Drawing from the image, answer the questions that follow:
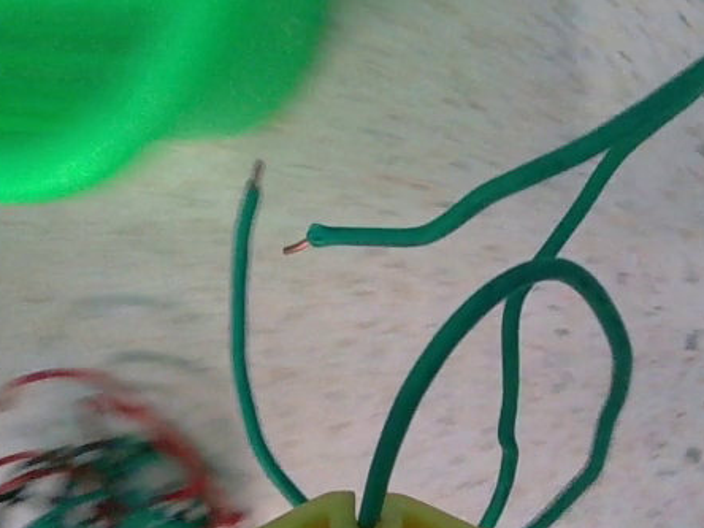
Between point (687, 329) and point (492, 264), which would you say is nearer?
point (687, 329)

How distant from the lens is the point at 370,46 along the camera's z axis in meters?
0.212

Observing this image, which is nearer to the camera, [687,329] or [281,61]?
[687,329]

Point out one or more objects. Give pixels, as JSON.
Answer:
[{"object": "loose green cable", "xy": [536, 271]}]

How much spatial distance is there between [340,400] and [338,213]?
0.210 ft

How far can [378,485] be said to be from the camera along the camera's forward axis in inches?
3.40

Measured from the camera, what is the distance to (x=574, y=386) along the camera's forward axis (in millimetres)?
181

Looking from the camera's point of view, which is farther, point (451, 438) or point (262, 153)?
point (262, 153)

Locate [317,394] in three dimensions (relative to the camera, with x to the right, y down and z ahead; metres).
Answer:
(-0.012, 0.045, 0.215)

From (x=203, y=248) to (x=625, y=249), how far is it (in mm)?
147

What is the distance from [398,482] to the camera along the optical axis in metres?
0.202

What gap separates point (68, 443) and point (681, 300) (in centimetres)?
24.1

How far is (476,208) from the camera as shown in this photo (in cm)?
19.5

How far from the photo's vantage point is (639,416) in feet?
0.569

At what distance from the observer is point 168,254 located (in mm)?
243

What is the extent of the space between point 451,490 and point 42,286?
0.194 metres

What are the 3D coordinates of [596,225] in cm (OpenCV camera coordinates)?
(7.1, -1.1, 18.1)

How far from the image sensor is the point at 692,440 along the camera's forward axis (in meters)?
0.168
